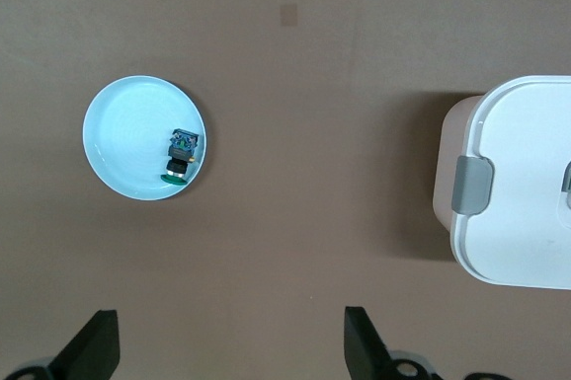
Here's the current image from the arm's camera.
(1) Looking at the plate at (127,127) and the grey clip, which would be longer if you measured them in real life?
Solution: the plate
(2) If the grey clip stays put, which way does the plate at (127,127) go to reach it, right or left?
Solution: right
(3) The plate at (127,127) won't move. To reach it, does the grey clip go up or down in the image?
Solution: up
